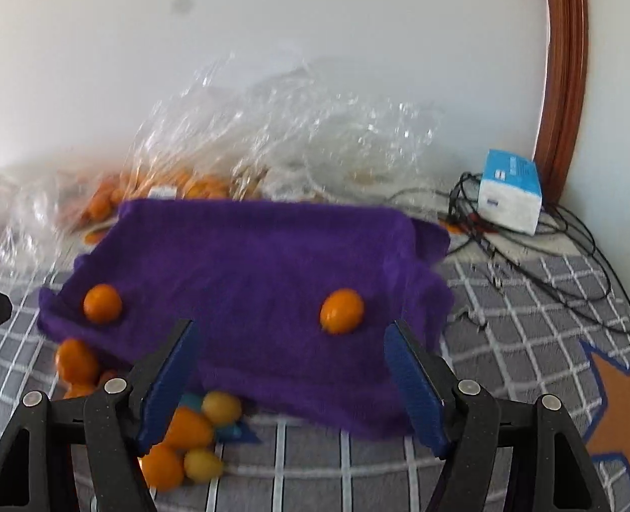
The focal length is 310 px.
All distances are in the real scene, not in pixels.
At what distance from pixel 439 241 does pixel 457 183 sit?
174 mm

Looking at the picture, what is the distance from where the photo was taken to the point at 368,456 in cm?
17.1

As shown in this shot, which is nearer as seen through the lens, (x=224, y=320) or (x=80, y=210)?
(x=224, y=320)

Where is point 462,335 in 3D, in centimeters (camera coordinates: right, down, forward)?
(12.4, 6.7, 23.4)

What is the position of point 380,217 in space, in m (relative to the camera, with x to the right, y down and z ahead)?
(0.068, -0.040, 0.317)

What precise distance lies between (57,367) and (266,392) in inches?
7.04

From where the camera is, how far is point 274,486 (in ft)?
0.514

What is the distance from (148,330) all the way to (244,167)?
247mm

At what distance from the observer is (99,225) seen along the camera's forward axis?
1.262ft

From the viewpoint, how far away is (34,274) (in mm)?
282

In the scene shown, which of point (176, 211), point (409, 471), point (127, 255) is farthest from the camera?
point (176, 211)

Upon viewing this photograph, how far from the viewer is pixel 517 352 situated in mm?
214

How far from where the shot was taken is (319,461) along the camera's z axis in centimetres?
17.0

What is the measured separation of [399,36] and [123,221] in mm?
446

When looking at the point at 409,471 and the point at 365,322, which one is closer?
the point at 409,471

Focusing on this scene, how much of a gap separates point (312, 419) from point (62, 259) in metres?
0.368

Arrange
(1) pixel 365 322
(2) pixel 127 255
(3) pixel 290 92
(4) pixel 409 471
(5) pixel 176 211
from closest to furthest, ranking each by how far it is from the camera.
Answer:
(4) pixel 409 471 < (1) pixel 365 322 < (2) pixel 127 255 < (5) pixel 176 211 < (3) pixel 290 92

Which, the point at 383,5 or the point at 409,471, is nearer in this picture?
the point at 409,471

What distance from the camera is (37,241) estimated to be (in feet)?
0.990

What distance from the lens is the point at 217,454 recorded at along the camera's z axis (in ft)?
0.564

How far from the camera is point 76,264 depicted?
26.3 cm

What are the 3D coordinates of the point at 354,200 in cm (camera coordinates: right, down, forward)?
(4.6, -6.4, 35.6)

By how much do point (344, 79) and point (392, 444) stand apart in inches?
16.88
